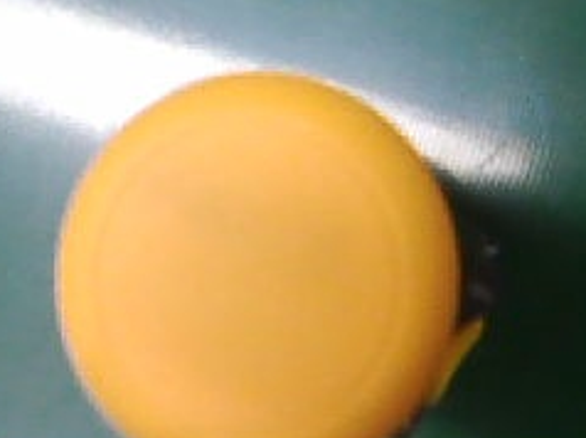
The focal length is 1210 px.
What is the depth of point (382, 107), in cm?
18.7
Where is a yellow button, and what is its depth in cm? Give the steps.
Pixel: (259, 257)
Edge pixels: (77, 372), (440, 190)
Size in pixels = sqrt((440 - 77)^2 + (372 - 190)^2) = 406 px
Actual size ≈ 3.6 cm
Depth = focal length * actual size / size in pixels = 1210 * 3.6 / 406 = 10.7 cm
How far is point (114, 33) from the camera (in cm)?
19.2
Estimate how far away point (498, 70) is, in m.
0.184
